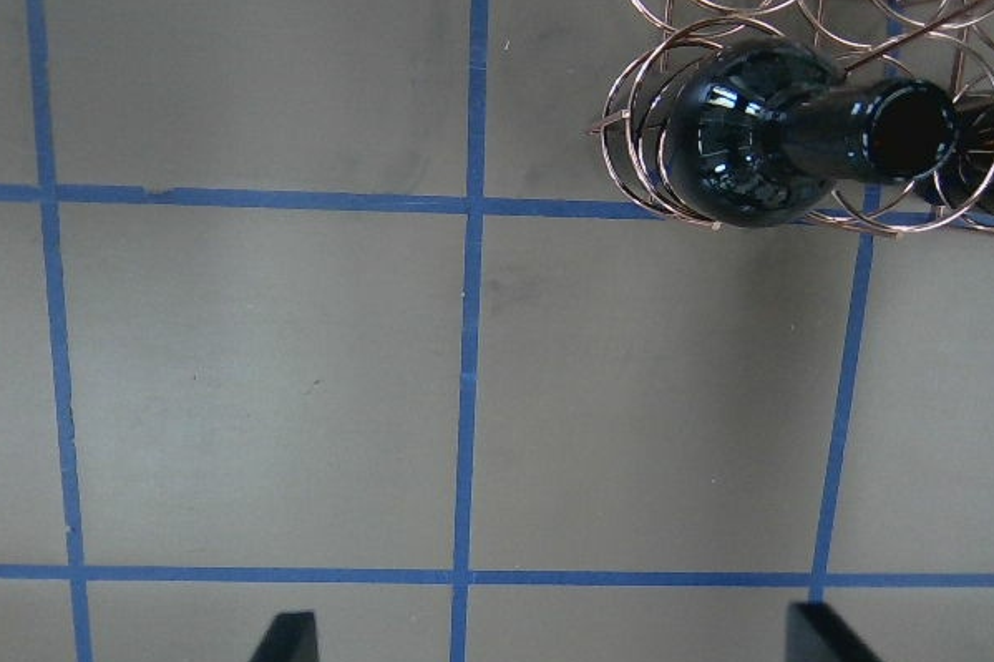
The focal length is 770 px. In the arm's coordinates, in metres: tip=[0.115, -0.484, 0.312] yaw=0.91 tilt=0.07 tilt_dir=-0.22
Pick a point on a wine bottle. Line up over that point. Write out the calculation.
Wine bottle: pixel (769, 125)
Where the gripper would land: (494, 354)
Gap right in the picture ≈ 0.090 m
Gap up in the picture ≈ 0.113 m
Picture right, in the arm's axes = (cos(yaw), sin(yaw)) = (cos(0.91), sin(0.91)) = (0.614, 0.790)
Picture up, in the arm's axes = (-sin(yaw), cos(yaw)) = (-0.790, 0.614)
Move = gap right × picture right + gap up × picture up = 0.090 × (0.614, 0.790) + 0.113 × (-0.790, 0.614) = (-0.034, 0.140) m
New position = tip + move = (0.115, -0.484) + (-0.034, 0.140) = (0.081, -0.344) m
Length of the move = √((-0.034)² + 0.140²) = 0.144 m
Lined up already (within 0.02 m)? 0.144 ≥ 0.02, so no
